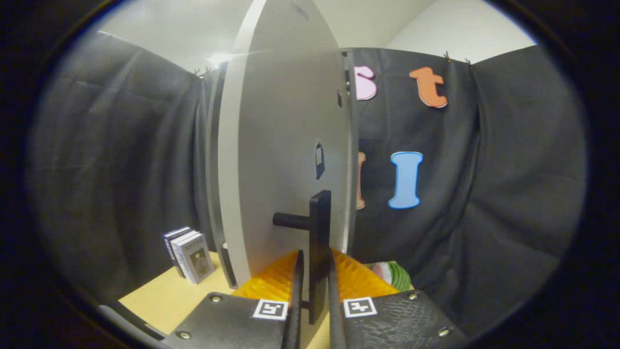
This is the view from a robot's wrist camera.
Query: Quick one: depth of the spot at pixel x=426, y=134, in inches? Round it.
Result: 29 in
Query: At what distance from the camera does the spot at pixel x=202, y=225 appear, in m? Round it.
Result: 1.00 m
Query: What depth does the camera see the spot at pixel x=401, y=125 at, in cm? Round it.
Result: 75 cm
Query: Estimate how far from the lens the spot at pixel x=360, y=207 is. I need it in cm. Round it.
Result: 86 cm
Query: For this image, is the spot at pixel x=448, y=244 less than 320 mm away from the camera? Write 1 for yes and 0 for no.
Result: 0
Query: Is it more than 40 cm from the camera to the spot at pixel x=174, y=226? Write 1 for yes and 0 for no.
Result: 1
